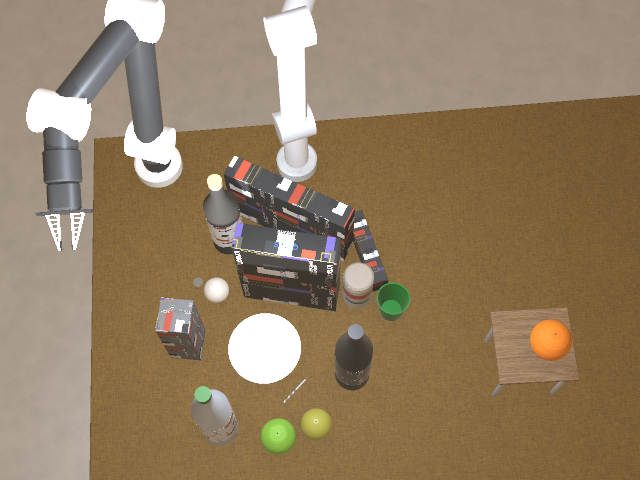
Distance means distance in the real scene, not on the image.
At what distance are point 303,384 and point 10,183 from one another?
137.5 centimetres

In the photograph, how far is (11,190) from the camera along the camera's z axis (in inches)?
112.06

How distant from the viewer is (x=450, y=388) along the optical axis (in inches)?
77.65

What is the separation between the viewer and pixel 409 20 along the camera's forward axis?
308.9 cm

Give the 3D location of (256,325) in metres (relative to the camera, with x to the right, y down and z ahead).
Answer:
(-0.141, 0.190, 2.022)

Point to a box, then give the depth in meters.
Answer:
[288, 204], 1.944 meters

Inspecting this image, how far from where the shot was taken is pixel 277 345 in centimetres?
201.0

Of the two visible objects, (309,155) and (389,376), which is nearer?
(389,376)

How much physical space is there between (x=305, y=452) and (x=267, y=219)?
52.9 centimetres

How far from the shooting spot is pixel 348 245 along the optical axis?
2.06 meters

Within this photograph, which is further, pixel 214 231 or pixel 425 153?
pixel 425 153

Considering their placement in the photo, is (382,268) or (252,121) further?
(252,121)

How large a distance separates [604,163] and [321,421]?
3.061 feet

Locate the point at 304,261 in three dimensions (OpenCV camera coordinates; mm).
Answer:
(-31, 43, 1796)

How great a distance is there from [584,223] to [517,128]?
0.29 metres

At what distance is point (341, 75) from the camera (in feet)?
9.86

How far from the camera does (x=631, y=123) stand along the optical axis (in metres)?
2.23

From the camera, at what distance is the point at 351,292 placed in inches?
77.03
